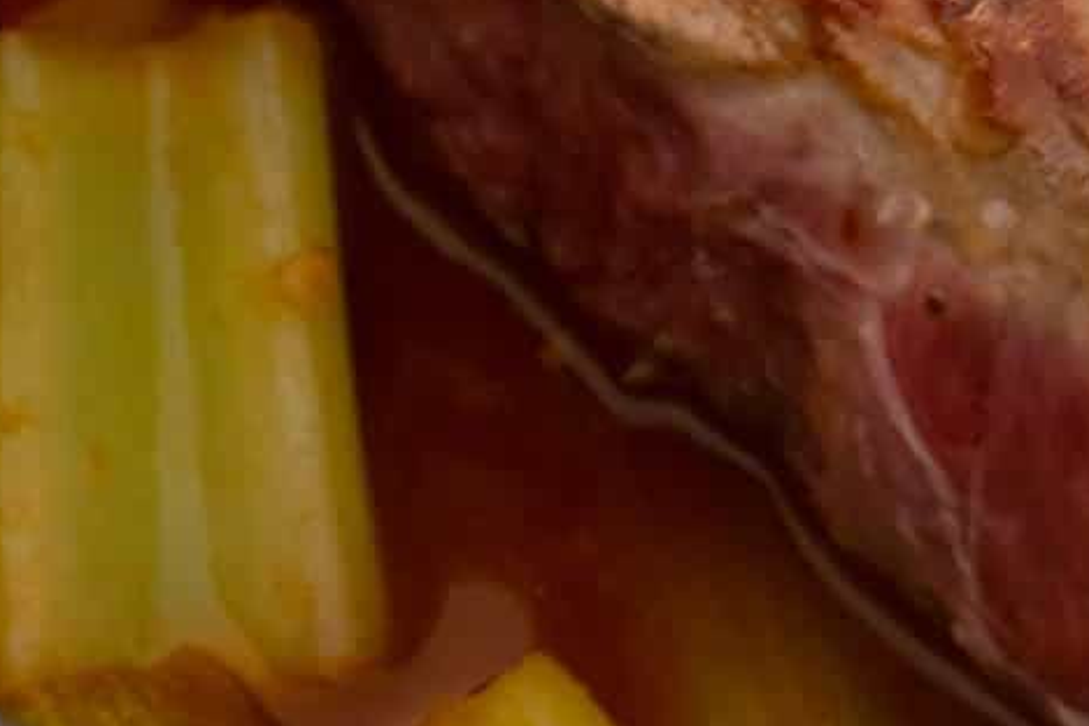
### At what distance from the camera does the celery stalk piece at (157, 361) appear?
490 millimeters.

